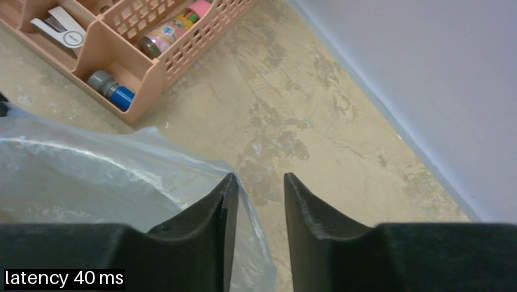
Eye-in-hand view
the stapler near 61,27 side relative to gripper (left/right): left
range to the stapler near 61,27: 32.8 centimetres
